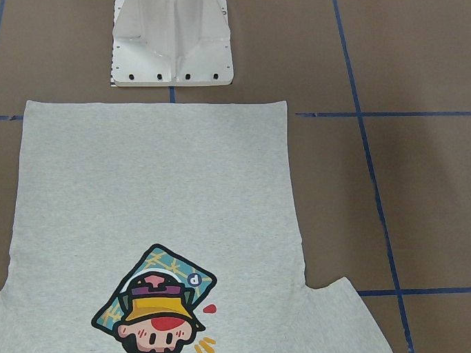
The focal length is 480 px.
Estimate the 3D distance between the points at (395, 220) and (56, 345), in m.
0.663
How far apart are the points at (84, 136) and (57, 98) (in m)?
0.124
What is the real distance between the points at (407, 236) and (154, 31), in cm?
66.6
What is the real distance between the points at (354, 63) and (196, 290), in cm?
64.7
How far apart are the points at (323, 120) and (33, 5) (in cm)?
72.8
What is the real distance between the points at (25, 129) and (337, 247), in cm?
66.2
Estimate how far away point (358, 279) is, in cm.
86.2
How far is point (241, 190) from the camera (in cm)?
92.7
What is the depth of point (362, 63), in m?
1.082
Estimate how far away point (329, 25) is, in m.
1.130
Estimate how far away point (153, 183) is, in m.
0.930
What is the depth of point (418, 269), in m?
0.880
